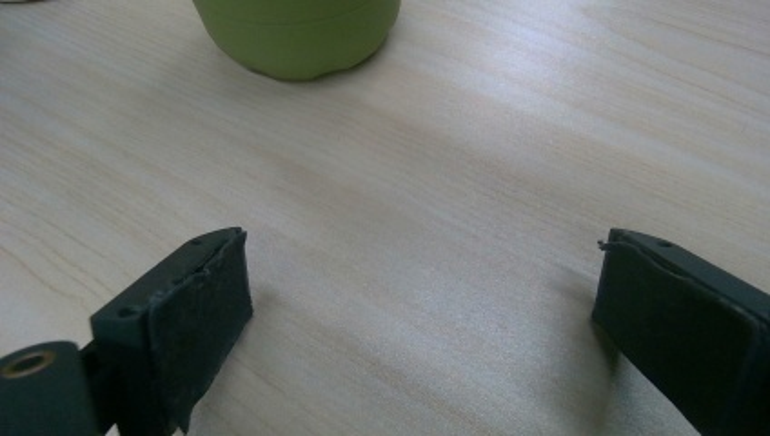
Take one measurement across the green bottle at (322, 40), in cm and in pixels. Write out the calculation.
Real span ≈ 5.6 cm
Edge pixels: (213, 40), (384, 40)
Span in pixels = 384 - 213 = 171 px
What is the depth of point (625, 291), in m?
0.08
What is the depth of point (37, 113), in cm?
13.3
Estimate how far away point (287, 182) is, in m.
0.12
